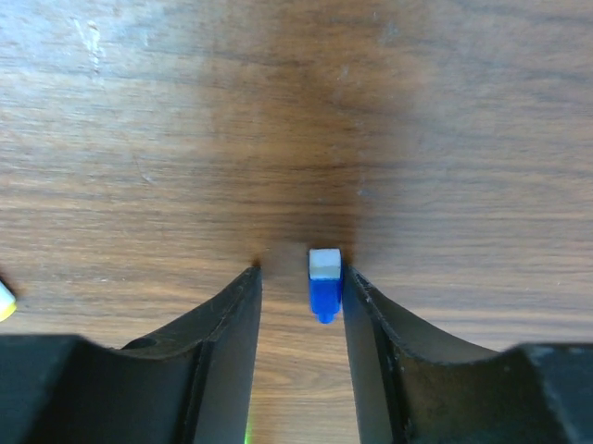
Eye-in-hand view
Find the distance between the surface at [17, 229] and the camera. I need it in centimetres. 13.8 cm
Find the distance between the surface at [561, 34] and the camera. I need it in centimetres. 8.7 cm
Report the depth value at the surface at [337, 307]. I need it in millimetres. 144 mm
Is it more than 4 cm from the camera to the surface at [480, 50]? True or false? True
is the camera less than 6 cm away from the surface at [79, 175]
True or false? False
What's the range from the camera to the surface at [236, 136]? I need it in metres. 0.108 m
